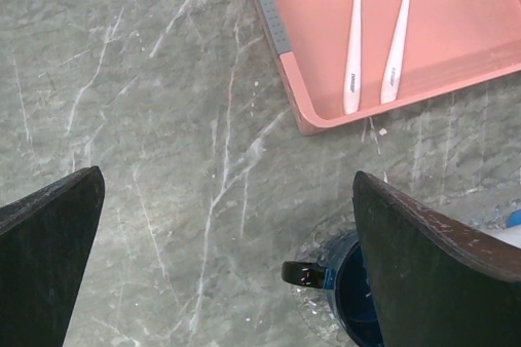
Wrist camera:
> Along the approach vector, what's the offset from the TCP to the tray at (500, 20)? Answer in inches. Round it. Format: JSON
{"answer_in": 12}
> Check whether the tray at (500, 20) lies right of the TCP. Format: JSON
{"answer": true}
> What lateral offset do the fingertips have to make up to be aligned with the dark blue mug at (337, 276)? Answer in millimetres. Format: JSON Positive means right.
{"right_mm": 70}
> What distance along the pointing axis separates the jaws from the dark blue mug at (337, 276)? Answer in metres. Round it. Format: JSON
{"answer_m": 0.03}
